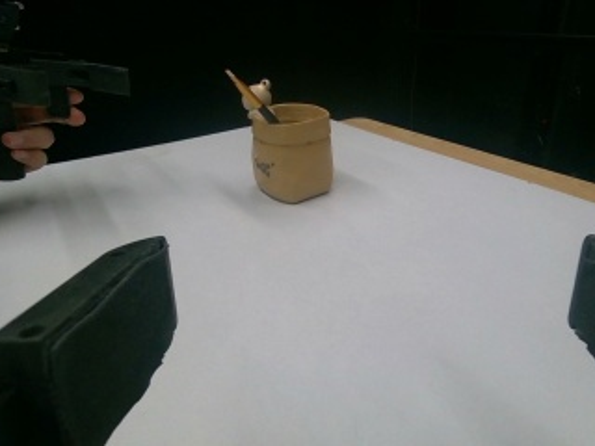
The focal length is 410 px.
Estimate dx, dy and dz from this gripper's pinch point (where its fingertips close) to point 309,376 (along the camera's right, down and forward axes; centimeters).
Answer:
(-1.3, 7.2, 9.5)

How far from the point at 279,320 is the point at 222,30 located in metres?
0.988

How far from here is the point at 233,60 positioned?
1091mm

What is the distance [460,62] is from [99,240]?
146.8 cm

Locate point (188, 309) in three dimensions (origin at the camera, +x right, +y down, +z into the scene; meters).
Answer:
(-0.067, 0.054, 0.260)

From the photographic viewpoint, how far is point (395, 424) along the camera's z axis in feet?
0.582

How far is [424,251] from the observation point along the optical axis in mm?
300

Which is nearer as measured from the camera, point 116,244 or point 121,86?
point 116,244

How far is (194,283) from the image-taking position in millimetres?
284

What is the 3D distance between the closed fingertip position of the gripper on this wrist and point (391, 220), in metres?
0.244

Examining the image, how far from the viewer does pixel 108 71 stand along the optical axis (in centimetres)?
38.3

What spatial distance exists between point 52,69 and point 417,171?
36.1cm

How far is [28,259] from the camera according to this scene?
0.325m

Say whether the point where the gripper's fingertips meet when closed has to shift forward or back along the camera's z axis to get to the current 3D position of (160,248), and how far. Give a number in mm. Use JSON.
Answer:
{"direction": "back", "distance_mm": 25}

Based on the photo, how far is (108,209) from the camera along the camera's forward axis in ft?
1.308

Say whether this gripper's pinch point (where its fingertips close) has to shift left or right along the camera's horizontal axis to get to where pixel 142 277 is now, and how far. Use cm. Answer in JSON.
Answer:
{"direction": "left", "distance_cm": 4.8}

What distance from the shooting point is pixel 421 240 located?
1.033ft

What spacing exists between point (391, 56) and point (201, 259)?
4.269ft

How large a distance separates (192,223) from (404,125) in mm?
1357

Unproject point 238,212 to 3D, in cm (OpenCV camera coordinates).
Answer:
(-5.2, -0.9, 37.6)

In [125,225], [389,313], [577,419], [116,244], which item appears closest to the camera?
[577,419]

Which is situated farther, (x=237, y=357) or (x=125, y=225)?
(x=125, y=225)

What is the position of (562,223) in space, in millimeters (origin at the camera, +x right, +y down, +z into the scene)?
(225, 1, 324)

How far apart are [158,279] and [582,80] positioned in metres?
1.635

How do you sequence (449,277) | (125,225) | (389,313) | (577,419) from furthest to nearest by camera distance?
(125,225)
(449,277)
(389,313)
(577,419)

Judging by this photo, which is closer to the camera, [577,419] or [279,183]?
[577,419]

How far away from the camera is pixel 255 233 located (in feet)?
1.120
